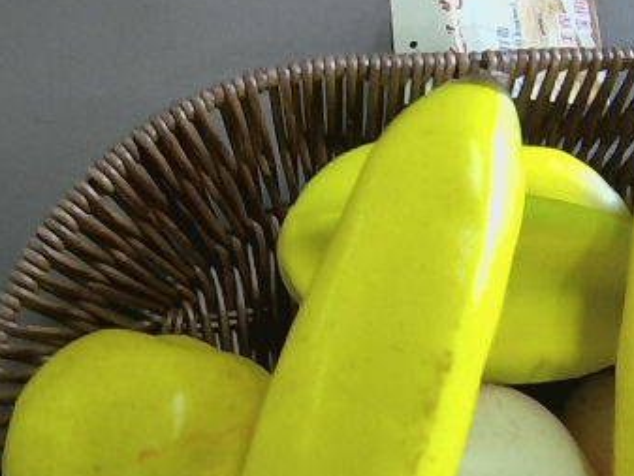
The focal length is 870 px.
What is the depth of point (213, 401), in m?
0.20
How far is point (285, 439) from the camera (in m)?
0.17
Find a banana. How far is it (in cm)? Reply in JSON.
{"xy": [364, 424], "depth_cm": 16.9}
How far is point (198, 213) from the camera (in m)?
0.26
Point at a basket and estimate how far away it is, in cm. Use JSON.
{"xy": [158, 245], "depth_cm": 25.9}
